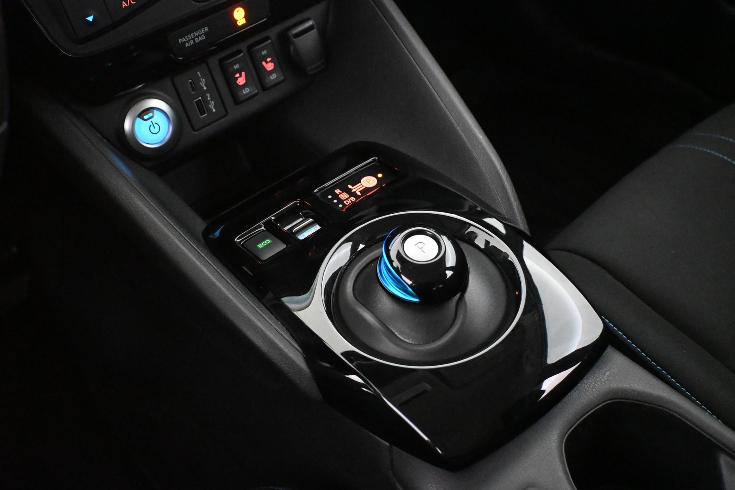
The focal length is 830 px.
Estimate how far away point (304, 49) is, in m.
0.615
